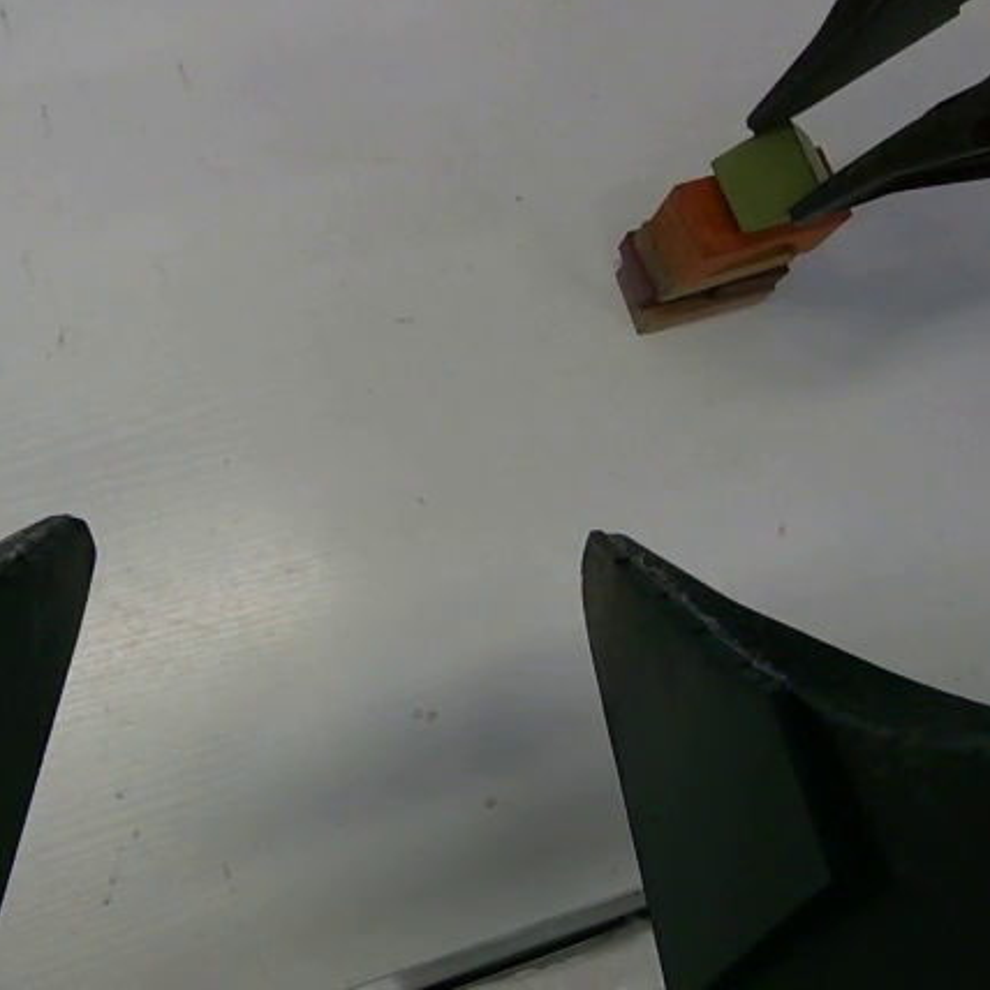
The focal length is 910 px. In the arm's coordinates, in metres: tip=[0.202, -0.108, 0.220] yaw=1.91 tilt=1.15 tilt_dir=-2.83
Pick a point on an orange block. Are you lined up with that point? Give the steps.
Orange block: at (695, 248)
Going straight down, the gripper lands at: (321, 627)
Gap right in the image ≈ 0.131 m
Gap up in the image ≈ 0.131 m
Image right, in the arm's axes = (cos(yaw), sin(yaw)) = (cos(1.91), sin(1.91)) = (-0.333, 0.943)
Image up, in the arm's axes = (-sin(yaw), cos(yaw)) = (-0.943, -0.333)
Move = gap right × image right + gap up × image up = 0.131 × (-0.333, 0.943) + 0.131 × (-0.943, -0.333) = (-0.167, 0.080) m
New position = tip + move = (0.202, -0.108) + (-0.167, 0.080) = (0.035, -0.028) m
Length of the move = √((-0.167)² + 0.080²) = 0.185 m
Lined up (within 0.02 m)? 0.185 ≥ 0.02, so no
